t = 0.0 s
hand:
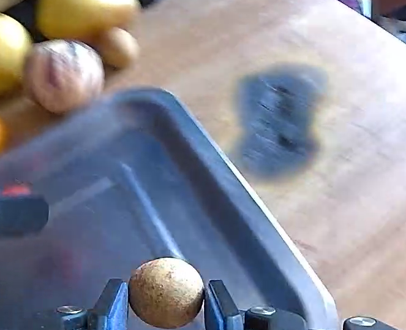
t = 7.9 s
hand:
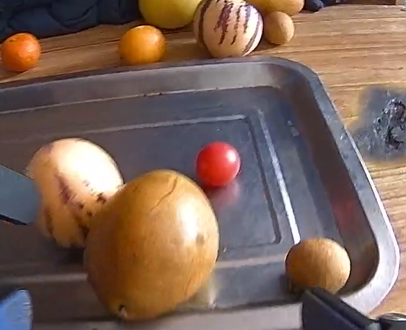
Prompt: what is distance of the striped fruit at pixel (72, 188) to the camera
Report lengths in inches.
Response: 7.8

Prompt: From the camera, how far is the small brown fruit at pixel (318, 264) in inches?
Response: 7.6

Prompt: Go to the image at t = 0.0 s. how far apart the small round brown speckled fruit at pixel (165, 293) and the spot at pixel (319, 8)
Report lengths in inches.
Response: 10.3

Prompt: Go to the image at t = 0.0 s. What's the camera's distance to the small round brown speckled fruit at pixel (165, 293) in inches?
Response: 5.1

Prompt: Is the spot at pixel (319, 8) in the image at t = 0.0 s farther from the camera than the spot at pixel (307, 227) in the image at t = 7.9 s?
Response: Yes.

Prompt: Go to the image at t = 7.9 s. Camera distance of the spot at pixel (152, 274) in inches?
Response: 6.8

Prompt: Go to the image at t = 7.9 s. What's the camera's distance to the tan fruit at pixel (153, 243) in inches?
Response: 6.9

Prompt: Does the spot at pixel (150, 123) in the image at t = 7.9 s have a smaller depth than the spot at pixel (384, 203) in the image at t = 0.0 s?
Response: No.

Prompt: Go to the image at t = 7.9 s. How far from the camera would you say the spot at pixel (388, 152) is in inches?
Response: 10.6

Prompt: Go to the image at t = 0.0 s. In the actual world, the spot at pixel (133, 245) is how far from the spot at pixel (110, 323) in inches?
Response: 5.0

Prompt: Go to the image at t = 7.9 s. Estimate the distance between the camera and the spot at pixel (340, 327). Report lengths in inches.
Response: 4.1

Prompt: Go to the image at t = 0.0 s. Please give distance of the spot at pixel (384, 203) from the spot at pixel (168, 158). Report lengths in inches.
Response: 4.7

